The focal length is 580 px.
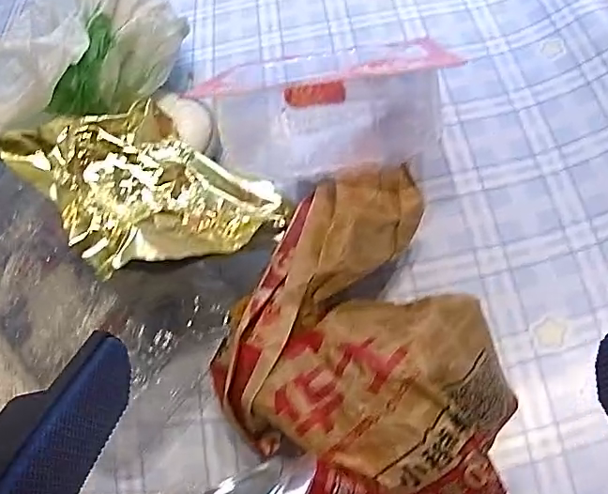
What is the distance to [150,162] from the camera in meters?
0.300

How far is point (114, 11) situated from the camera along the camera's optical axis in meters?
0.325

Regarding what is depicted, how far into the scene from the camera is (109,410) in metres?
0.110

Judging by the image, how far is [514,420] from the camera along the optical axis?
0.256m

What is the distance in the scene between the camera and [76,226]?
249 mm

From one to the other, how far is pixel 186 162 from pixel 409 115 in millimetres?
131

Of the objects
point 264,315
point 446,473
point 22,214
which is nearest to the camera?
point 446,473

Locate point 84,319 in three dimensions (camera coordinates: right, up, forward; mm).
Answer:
(-106, -37, 265)

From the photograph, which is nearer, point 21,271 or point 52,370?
point 52,370

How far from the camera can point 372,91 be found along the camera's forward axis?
0.247 metres

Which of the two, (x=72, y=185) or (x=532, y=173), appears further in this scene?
(x=532, y=173)

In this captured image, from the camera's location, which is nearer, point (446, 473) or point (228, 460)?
point (446, 473)

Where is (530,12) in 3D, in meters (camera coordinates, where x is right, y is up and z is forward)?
(0.159, 0.162, 0.359)

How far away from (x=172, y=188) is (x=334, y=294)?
0.106 meters

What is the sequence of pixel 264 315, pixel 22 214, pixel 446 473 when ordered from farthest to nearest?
pixel 22 214 > pixel 264 315 > pixel 446 473

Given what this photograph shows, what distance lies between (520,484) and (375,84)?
0.646 feet

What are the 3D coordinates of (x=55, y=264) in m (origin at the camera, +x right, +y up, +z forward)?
(-0.129, -0.012, 0.281)

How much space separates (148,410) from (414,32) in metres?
0.299

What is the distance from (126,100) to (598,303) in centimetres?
29.2

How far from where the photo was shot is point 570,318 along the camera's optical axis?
0.889 ft

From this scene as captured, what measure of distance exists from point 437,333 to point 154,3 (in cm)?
26.4

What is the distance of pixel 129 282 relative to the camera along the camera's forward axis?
267 mm

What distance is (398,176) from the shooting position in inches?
10.79
